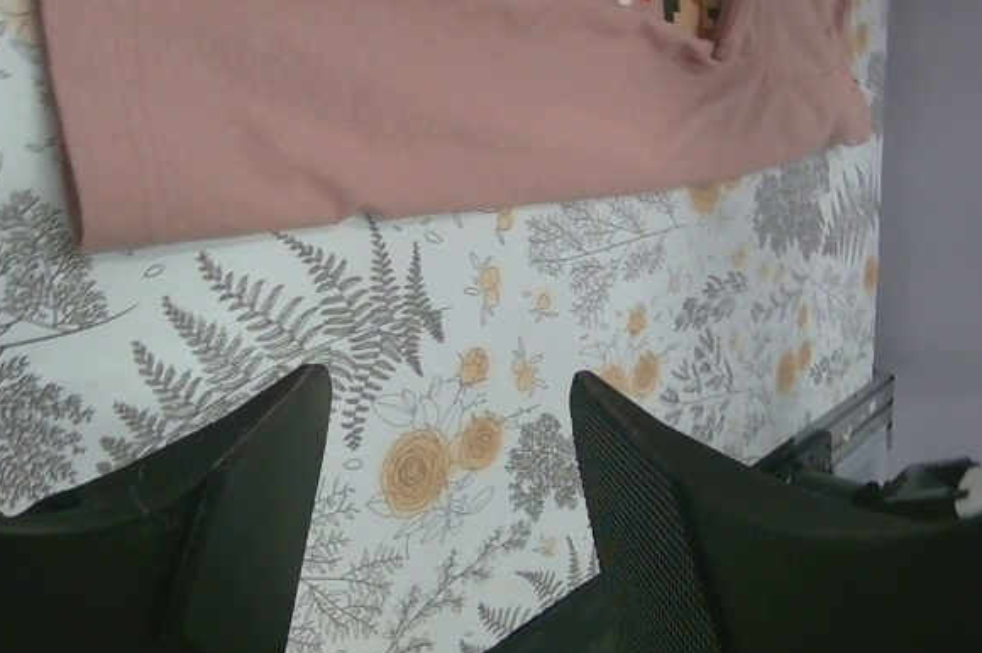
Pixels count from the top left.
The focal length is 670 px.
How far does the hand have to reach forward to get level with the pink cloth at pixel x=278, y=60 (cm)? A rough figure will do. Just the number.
14

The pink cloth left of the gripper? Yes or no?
Yes.

